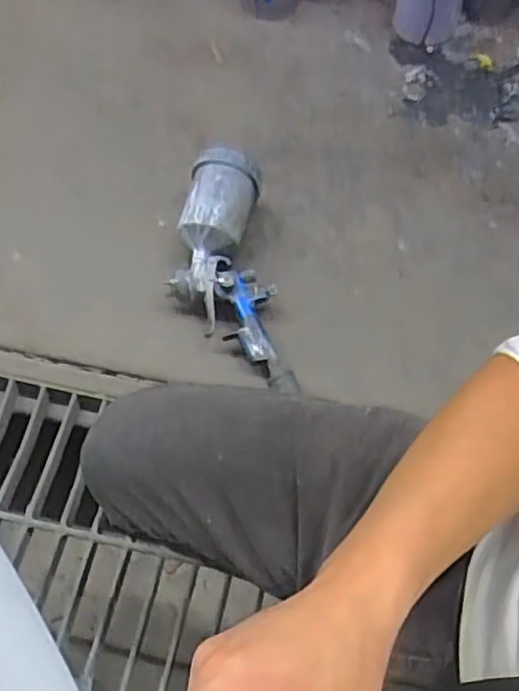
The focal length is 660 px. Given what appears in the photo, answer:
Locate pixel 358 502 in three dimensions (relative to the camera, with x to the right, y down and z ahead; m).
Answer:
(0.077, 0.123, 0.506)

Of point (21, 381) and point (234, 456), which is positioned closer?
point (234, 456)

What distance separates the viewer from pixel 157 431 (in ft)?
1.981

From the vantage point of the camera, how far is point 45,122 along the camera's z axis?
113.3cm

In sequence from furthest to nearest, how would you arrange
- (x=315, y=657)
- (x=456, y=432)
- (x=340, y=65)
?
1. (x=340, y=65)
2. (x=456, y=432)
3. (x=315, y=657)

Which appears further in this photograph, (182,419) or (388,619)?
(182,419)

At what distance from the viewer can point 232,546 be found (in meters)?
0.556

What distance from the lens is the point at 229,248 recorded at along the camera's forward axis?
91.6cm

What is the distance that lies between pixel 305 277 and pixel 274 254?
57 millimetres

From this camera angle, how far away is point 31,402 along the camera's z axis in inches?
34.75

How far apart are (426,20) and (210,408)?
32.30 inches

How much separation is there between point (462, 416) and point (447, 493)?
5.5cm

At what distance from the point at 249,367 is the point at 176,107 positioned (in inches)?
18.22

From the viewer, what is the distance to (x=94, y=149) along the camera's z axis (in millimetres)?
1078

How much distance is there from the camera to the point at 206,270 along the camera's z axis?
88.9cm

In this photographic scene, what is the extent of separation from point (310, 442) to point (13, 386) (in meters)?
0.520

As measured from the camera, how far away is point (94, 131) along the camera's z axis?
1.082 metres

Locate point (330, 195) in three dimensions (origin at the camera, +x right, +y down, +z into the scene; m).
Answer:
(0.110, -0.228, 1.051)

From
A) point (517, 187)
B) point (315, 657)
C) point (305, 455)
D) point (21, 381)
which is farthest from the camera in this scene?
point (517, 187)

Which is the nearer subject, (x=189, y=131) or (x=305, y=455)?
(x=305, y=455)

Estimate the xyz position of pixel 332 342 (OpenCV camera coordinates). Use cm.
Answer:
(9.7, -0.1, 88.9)

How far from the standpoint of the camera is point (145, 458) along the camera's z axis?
0.594 meters

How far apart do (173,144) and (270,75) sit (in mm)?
191
